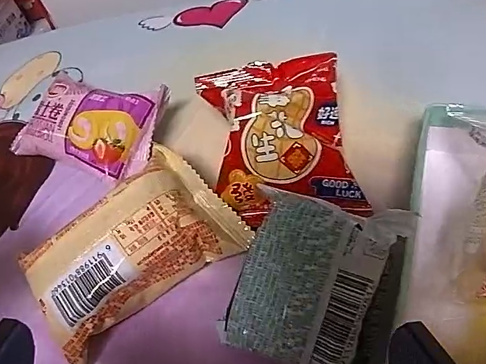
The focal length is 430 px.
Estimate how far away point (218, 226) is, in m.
0.180
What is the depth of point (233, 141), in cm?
18.1
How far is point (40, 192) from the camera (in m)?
0.252
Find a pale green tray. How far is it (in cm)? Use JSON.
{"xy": [443, 130], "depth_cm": 16.8}
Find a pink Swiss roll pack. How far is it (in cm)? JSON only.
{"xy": [96, 127], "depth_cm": 22.3}
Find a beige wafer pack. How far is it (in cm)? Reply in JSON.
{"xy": [130, 259], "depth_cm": 16.6}
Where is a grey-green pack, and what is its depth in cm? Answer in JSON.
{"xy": [305, 298], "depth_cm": 14.3}
